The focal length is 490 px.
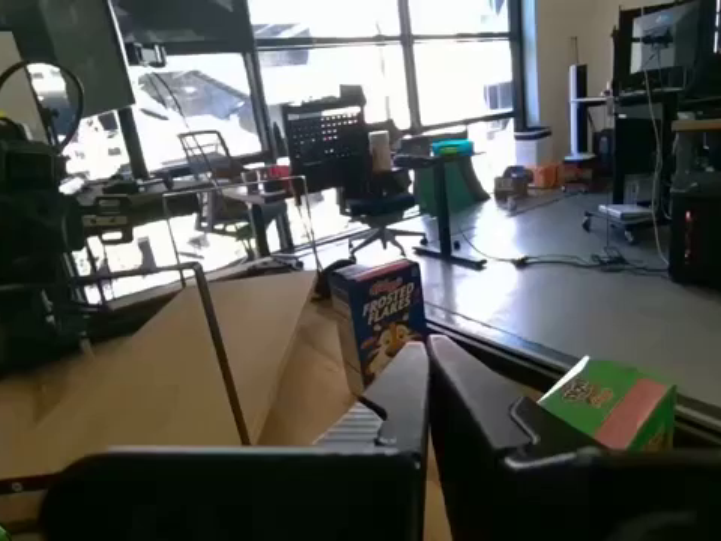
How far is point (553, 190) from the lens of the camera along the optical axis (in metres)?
4.956

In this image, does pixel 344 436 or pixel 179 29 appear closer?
pixel 344 436

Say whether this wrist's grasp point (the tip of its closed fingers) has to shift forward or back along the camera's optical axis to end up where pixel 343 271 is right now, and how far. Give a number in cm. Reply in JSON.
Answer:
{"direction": "forward", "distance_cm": 31.9}

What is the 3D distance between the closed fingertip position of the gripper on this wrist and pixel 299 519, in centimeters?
7.4

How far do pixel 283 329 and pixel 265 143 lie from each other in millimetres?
3479

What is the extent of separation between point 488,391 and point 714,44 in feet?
12.289

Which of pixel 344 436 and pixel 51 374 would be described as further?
pixel 51 374

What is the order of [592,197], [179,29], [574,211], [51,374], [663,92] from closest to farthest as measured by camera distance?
[51,374], [663,92], [179,29], [574,211], [592,197]

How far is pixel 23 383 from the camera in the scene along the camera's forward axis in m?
0.597

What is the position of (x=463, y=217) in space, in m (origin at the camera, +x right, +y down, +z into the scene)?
(0.932, -0.481, 4.371)

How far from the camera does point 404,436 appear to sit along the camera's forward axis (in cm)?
6.2

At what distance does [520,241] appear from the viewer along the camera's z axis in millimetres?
3732

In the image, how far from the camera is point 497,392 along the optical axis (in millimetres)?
74

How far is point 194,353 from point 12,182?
0.886 feet

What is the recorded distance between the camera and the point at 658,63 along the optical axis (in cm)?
302.7

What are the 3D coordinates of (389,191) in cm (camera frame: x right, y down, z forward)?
(22.6, -59.7, 369.3)

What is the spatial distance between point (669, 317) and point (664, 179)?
127.3cm

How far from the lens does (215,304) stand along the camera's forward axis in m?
0.632

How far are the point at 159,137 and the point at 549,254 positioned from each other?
9.180 ft

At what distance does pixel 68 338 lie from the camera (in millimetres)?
661

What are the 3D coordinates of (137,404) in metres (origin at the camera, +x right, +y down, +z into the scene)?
(-0.188, 0.113, 0.418)

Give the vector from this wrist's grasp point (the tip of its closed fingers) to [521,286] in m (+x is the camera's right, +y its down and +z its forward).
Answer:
(0.961, 0.076, 2.797)

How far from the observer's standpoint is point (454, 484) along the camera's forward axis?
0.260ft

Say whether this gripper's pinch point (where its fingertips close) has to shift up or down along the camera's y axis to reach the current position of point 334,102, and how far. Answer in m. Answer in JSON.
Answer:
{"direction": "up", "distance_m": 0.874}

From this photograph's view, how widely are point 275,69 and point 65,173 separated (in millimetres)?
3501

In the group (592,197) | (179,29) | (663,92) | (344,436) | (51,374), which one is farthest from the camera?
(592,197)

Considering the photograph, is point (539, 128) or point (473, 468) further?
point (539, 128)
